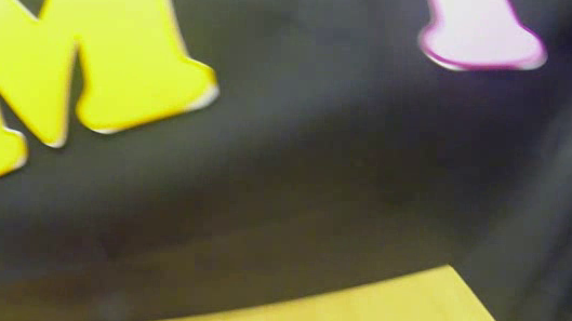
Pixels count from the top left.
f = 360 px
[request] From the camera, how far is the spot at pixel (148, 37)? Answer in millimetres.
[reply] 321 millimetres.
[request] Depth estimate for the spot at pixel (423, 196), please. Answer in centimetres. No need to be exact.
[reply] 44 centimetres.
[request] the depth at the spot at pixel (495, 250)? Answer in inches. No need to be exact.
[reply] 20 inches.
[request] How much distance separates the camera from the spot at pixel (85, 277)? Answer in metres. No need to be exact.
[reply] 0.42 metres.
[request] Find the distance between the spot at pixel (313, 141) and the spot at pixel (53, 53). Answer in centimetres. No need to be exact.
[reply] 32 centimetres.
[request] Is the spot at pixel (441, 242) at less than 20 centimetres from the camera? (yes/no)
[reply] No.
